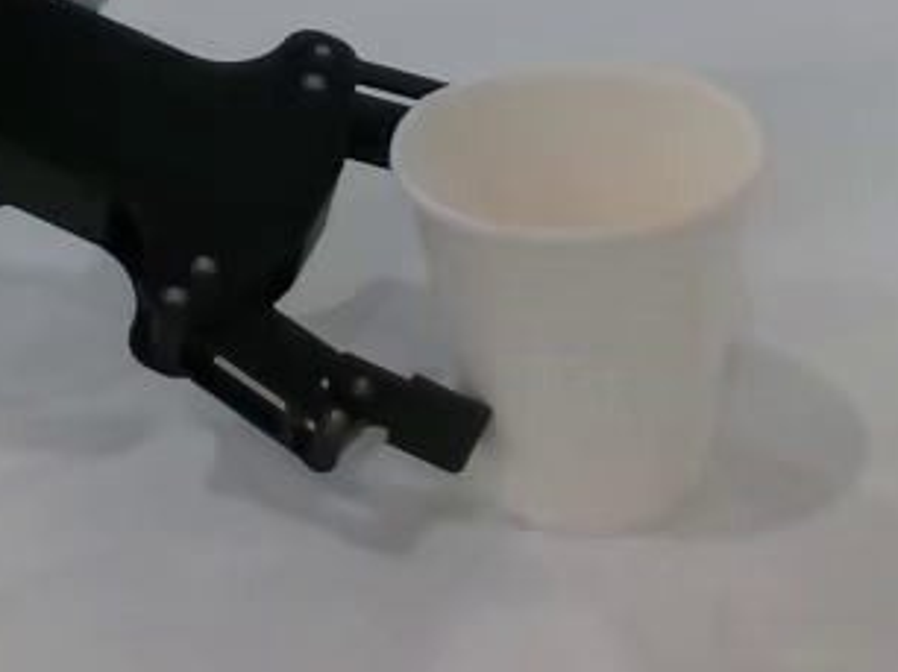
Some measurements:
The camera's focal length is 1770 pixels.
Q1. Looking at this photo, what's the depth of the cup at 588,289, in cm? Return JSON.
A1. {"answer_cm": 34}

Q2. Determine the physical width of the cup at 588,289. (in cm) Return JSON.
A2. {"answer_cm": 6}

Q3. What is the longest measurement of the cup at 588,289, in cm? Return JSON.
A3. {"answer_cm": 10}

